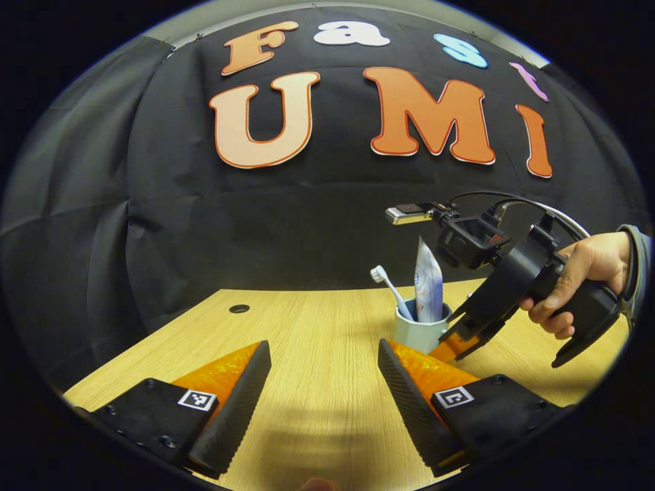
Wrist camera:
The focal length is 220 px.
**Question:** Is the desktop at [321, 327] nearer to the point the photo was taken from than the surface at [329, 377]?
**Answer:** No

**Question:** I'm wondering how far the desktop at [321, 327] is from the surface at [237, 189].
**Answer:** 17.9 inches

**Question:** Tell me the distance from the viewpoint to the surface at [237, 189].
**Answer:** 21.4 inches

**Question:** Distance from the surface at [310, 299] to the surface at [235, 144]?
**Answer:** 21.0 inches

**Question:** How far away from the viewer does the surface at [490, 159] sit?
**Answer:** 18.5 inches

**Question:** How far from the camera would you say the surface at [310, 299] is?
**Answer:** 23.3 inches

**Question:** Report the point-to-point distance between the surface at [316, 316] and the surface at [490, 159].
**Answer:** 28.2 inches

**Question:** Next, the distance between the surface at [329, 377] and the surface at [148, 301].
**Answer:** 24.8 inches

